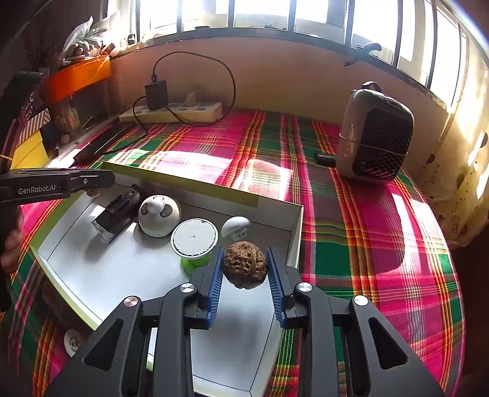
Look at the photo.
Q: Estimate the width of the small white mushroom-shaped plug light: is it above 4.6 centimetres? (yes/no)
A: No
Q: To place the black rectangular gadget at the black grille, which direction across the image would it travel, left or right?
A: Right
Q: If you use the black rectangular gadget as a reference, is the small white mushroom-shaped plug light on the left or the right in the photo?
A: Right
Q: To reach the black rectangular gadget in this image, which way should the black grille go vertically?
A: Down
